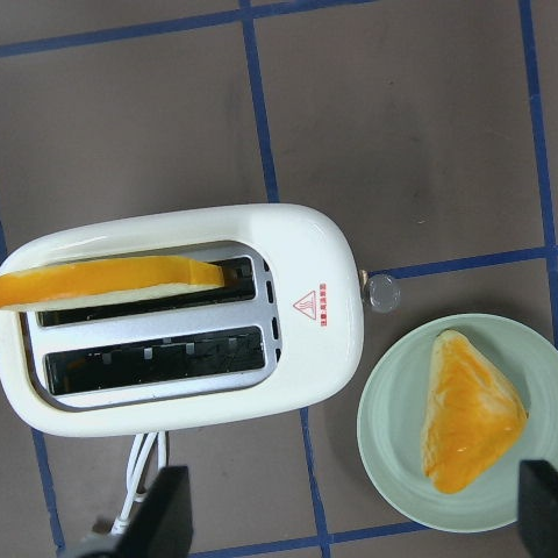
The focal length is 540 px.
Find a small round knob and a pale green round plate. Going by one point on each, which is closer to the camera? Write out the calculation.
Small round knob: pixel (381, 293), depth ≈ 33.9 cm
Pale green round plate: pixel (388, 443), depth ≈ 49.2 cm
Comparison: 33.9 < 49.2
Closer: small round knob
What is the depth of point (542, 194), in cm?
47.7
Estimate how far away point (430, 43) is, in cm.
46.3
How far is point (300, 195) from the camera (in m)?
0.474
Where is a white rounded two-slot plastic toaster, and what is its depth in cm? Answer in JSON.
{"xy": [321, 360], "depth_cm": 31.9}
